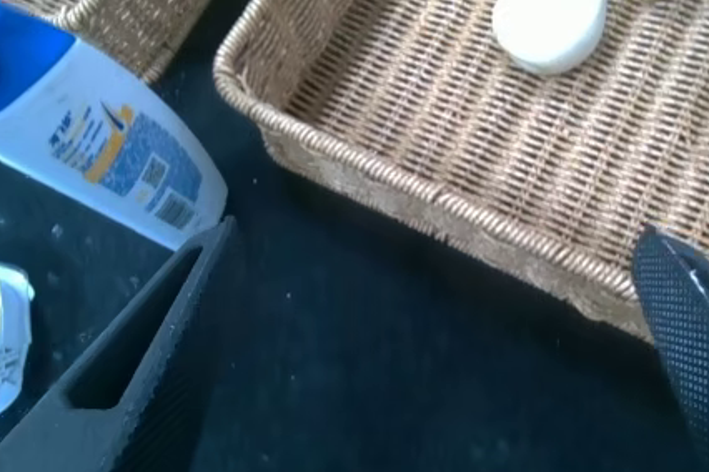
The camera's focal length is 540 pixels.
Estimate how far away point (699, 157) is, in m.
0.278
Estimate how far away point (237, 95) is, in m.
0.253
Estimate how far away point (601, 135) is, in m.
0.289
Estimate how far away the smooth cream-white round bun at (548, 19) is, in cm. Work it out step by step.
Actual size ≈ 5.6 cm
Edge pixels: (493, 19), (604, 19)
Size in pixels = 604 - 493 = 111 px
Distance from the camera = focal length × actual size / size in pixels = 540 × 5.6 / 111 = 27.2 cm
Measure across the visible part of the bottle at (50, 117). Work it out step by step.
Actual size ≈ 5.3 cm
Edge pixels: (23, 171), (88, 45)
Size in pixels = √((88 - 23)² + (171 - 45)²) = 142 px
